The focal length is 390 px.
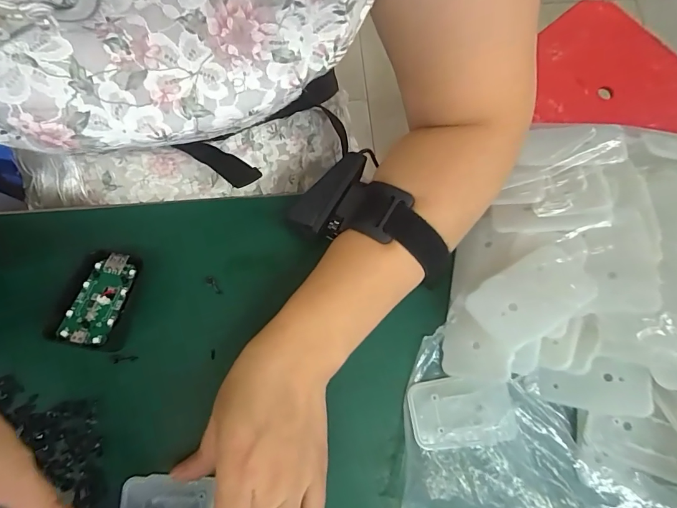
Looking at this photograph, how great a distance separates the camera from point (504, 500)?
0.26m

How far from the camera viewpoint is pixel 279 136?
336 mm

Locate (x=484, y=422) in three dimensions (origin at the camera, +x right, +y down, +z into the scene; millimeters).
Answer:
(96, 113, 275)

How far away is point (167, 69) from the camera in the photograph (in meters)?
0.19

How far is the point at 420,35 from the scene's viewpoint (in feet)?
0.77

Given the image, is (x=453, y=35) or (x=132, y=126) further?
(x=453, y=35)

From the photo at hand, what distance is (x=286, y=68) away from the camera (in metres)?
0.20

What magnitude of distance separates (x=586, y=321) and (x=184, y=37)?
28.8cm

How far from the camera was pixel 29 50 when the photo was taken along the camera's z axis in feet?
0.58

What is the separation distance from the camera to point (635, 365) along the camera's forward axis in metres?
0.27

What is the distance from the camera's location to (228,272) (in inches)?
11.26

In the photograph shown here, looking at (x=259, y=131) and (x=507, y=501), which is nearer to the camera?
(x=507, y=501)

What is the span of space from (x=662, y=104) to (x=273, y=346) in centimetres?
72.6

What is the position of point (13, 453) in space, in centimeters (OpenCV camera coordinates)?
(-15.7, 9.6, 17.2)

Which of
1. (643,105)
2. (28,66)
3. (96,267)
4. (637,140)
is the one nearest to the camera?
(28,66)

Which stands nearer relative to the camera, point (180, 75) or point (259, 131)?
point (180, 75)

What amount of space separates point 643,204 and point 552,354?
11.2 centimetres

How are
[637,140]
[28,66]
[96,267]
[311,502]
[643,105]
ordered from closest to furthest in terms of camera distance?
[28,66] → [311,502] → [96,267] → [637,140] → [643,105]

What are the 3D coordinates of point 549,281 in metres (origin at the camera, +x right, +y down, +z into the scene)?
(0.127, 0.017, 0.255)

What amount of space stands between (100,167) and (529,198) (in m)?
0.32

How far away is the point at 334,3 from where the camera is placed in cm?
17.5

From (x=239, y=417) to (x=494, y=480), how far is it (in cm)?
17.5

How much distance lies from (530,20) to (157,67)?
0.657ft
